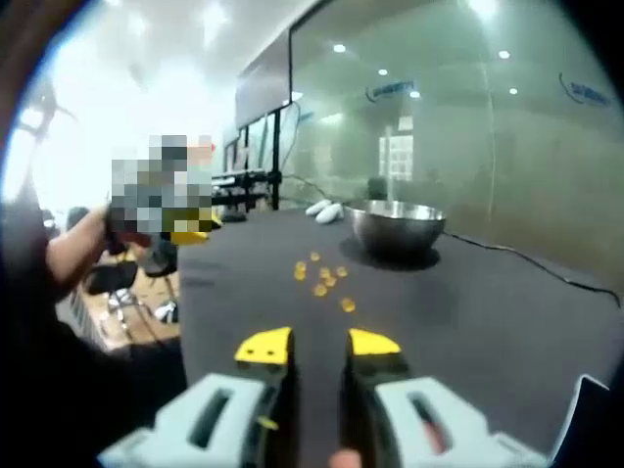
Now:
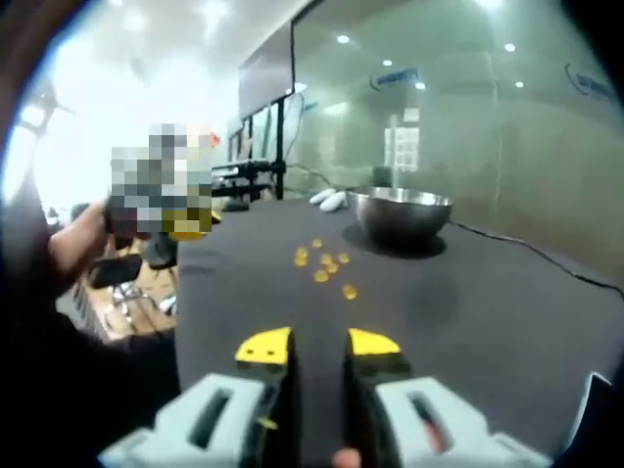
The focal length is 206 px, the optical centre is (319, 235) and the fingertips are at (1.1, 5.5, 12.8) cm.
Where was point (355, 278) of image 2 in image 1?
[353, 291]
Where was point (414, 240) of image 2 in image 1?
[410, 253]
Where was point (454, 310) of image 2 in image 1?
[450, 317]
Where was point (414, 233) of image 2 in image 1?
[410, 248]
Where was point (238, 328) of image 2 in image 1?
[239, 334]
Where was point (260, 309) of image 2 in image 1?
[260, 318]
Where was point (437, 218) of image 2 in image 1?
[431, 233]
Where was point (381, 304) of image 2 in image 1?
[379, 314]
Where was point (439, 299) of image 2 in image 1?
[435, 306]
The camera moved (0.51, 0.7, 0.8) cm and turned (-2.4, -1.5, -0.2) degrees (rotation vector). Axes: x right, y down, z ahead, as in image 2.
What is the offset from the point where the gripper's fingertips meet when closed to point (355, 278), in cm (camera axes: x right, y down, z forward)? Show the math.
Same point in image 1: (353, 291)
Lens distortion: small
Without the rotation = (353, 291) rotated by (2.4, 1.5, 0.2) degrees = (358, 282)
Parallax in y = 282 - 278 = 4 px, too small to triangulate
Estimated depth ≈ 24.8 cm
Right of the camera = (x - centre x) * depth / focal length = (355 - 319) * 24.8 / 206 = 4.3 cm
Down from the camera = (y - centre y) * depth / focal length = (278 - 235) * 24.8 / 206 = 5.2 cm
From the fingertips = (right, down, depth) - fingertips = (4.3, 5.2, 24.8) - (1.1, 5.5, 12.8) = (3.2, -0.3, 12.0) cm
Is that point where the fingertips would close? no
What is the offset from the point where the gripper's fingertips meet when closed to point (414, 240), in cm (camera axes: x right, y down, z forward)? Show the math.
Same point in image 1: (410, 253)
Lens distortion: small
Without the rotation = (410, 253) rotated by (2.4, 1.5, 0.2) degrees = (416, 245)
Parallax in y = 245 - 240 = 5 px, too small to triangulate
Estimated depth ≈ 29.8 cm
Right of the camera ≈ 14.8 cm
Down from the camera ≈ 0.7 cm
From the fingertips = (right, down, depth) - fingertips = (14.8, 0.7, 29.8) - (1.1, 5.5, 12.8) = (13.7, -4.8, 17.0) cm
Is that point where the fingertips would close? no
